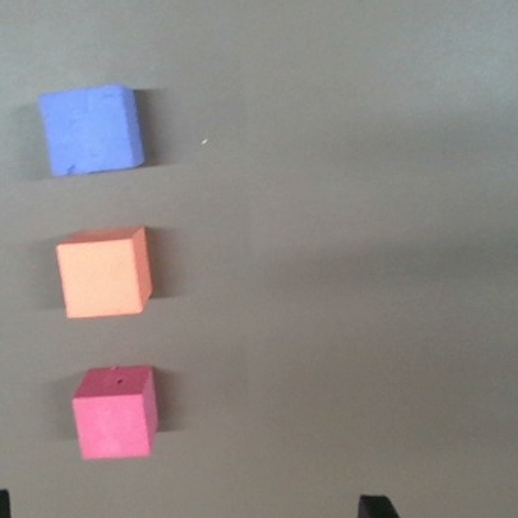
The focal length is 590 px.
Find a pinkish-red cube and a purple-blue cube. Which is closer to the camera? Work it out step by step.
Pinkish-red cube: at (114, 401), depth ≈ 49.6 cm
Purple-blue cube: at (90, 123), depth ≈ 42.8 cm
Depths: 42.8 < 49.6
Closer: purple-blue cube
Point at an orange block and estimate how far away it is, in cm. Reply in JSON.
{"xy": [104, 265], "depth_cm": 45.6}
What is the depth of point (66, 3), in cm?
45.6
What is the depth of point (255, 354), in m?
0.543
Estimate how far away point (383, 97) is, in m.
0.475
